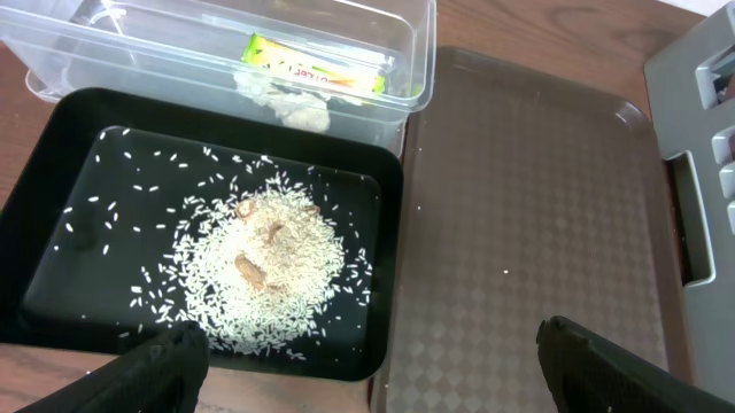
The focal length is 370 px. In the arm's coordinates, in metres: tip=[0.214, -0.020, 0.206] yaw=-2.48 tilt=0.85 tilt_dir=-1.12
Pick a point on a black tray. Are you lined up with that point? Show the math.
Black tray: at (64, 285)
Where the gripper would land if lowered vertically: (304, 347)
Gap right in the picture ≈ -0.177 m
Gap up in the picture ≈ 0.040 m
Picture right, in the arm's axes = (cos(yaw), sin(yaw)) = (cos(-2.48), sin(-2.48)) = (-0.789, -0.614)
Picture up, in the arm's axes = (-sin(yaw), cos(yaw)) = (0.614, -0.789)
Move = gap right · picture right + gap up · picture up = -0.177 · (-0.789, -0.614) + 0.040 · (0.614, -0.789) = (0.164, 0.077) m
Target = tip + move = (0.214, -0.020) + (0.164, 0.077) = (0.378, 0.057) m
Length of the move = √(0.164² + 0.077²) = 0.181 m
Lined up (within 0.02 m)? 0.181 ≥ 0.02, so no
